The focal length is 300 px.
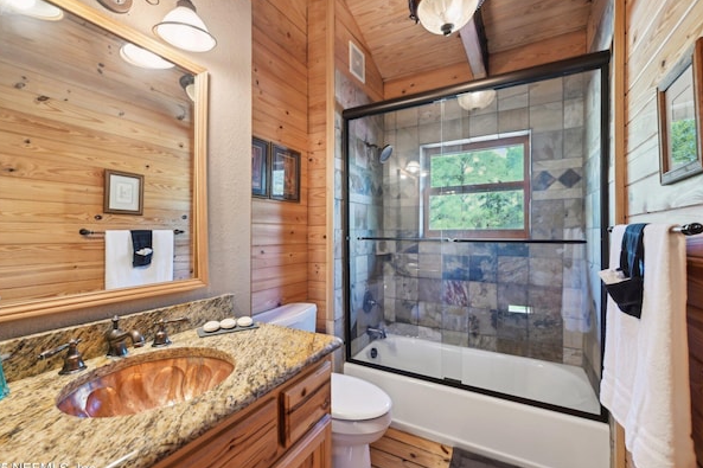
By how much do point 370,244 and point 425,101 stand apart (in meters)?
1.21

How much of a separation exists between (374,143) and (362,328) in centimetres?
160

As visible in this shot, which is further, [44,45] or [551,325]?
[551,325]

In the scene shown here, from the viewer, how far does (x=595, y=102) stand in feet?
5.82

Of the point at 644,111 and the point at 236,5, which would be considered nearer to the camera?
the point at 644,111

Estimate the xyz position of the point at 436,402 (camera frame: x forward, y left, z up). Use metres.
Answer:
(1.89, -0.54, -1.08)

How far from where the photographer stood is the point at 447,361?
219cm

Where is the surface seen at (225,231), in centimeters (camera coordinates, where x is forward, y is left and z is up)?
(137, 59, 1)

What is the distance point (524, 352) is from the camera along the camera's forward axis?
2.34m

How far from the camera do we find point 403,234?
280 cm

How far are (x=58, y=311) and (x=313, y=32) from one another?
2261mm

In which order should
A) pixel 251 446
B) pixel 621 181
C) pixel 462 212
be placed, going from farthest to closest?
pixel 462 212 > pixel 621 181 > pixel 251 446

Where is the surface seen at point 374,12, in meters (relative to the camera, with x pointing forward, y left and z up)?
(2.38, -0.17, 1.75)

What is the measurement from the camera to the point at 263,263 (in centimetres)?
182

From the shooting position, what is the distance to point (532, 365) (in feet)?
7.21

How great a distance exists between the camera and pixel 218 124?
1355mm

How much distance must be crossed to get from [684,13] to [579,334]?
6.46 feet

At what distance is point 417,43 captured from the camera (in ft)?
8.35

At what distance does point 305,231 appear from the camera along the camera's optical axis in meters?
2.19

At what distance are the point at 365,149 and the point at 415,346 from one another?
1.71m

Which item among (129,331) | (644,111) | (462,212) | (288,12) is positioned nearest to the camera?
(129,331)

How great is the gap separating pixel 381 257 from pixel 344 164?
94 centimetres

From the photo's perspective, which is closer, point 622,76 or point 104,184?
point 104,184
